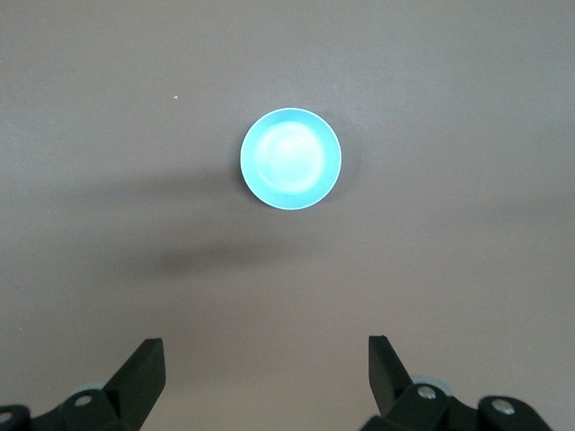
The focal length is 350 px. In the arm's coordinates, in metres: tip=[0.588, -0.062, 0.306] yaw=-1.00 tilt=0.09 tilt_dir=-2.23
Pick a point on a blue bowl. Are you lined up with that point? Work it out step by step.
Blue bowl: pixel (290, 157)
Where the gripper would land: (272, 216)
Offset right in the image ≈ 0.026 m
Offset up in the image ≈ 0.077 m
Image right, in the arm's axes = (cos(yaw), sin(yaw)) = (cos(-1.00), sin(-1.00)) = (0.540, -0.841)
Image up, in the arm's axes = (-sin(yaw), cos(yaw)) = (0.841, 0.540)
Move = offset right × image right + offset up × image up = 0.026 × (0.540, -0.841) + 0.077 × (0.841, 0.540) = (0.079, 0.020) m
Target = tip + move = (0.588, -0.062) + (0.079, 0.020) = (0.667, -0.042) m
Length of the move = √(0.079² + 0.020²) = 0.081 m
Lined up (within 0.02 m)? 0.081 ≥ 0.02, so no
